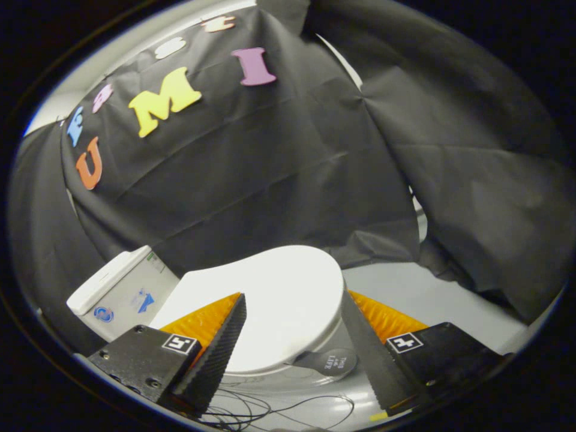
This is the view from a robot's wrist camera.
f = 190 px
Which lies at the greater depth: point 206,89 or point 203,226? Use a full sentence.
From the camera's viewpoint, the farther of point 206,89 and point 203,226 is point 203,226.
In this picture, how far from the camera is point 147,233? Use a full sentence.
Point 147,233 appears at a camera distance of 93.4 cm.
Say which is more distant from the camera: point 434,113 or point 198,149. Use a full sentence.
Of point 434,113 and point 198,149, the one farther from the camera is point 198,149.
